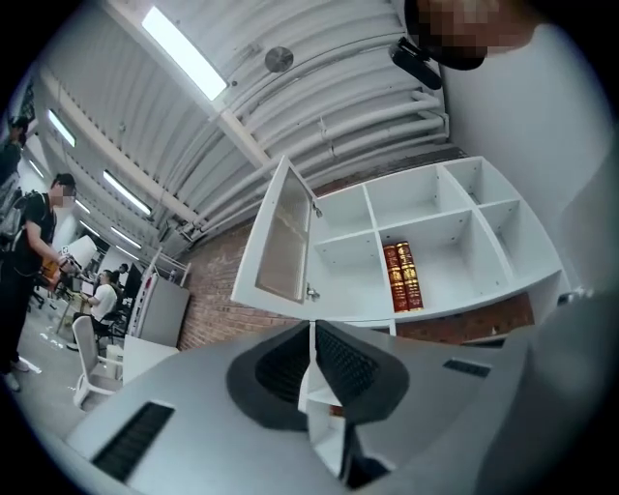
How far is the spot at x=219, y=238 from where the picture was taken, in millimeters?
2229
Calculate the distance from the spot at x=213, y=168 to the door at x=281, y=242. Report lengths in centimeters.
208.2
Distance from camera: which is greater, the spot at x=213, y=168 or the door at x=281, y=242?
spot at x=213, y=168
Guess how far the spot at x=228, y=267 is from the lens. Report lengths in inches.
62.1
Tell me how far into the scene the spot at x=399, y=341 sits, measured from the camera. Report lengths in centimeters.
6.5
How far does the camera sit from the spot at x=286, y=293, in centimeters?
42.3
